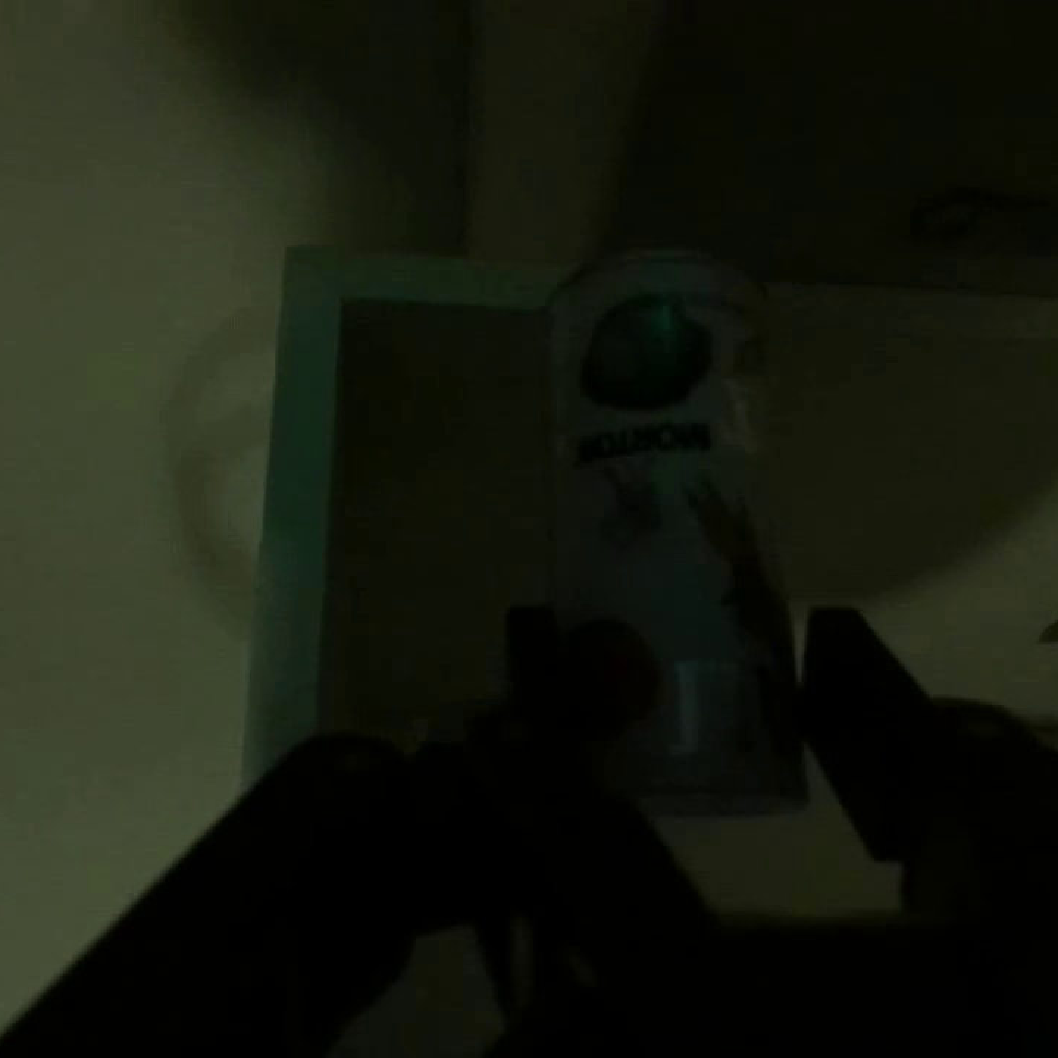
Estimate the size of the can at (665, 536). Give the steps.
Actual size ~ 9.0 cm
Endpoints: (642, 253), (689, 811)
Apparent size = sqrt((689 - 642)**2 + (811 - 253)**2) = 560 px
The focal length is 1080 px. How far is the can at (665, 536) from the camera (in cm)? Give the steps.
Distance from the camera = focal length * actual size / apparent size = 1080 * 9.0 / 560 = 17.4 cm
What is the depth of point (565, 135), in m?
0.221
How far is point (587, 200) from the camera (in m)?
0.237
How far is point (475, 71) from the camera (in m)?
0.216
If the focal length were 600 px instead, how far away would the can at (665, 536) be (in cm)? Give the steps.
Distance from the camera = focal length * actual size / apparent size = 600 * 9.0 / 560 = 9.6 cm
